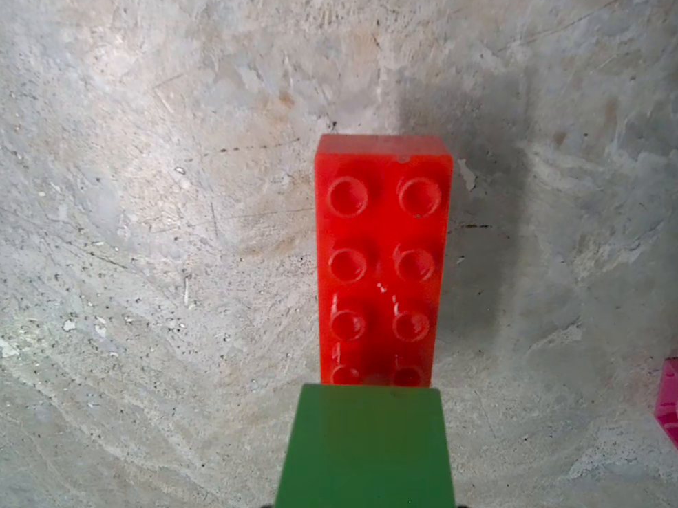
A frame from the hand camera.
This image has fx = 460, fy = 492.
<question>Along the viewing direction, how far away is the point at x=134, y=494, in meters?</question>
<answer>Close to 0.245 m.</answer>
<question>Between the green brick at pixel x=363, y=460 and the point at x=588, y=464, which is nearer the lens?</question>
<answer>I'd say the green brick at pixel x=363, y=460.</answer>
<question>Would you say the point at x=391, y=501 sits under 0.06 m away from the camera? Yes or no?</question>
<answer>No</answer>
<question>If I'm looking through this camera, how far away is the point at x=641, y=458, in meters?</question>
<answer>I'd say 0.226 m.</answer>
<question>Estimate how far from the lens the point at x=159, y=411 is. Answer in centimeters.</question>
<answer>21.9 cm or so.</answer>
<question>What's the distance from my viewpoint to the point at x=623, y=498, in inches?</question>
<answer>9.3 in, roughly.</answer>
